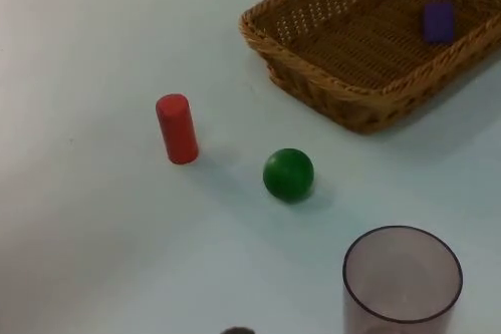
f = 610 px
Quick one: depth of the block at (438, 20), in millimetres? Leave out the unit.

659

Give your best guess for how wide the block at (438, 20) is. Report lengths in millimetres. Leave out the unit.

35

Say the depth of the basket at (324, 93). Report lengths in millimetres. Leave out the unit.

565

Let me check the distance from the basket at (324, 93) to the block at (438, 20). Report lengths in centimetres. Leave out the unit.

18.5

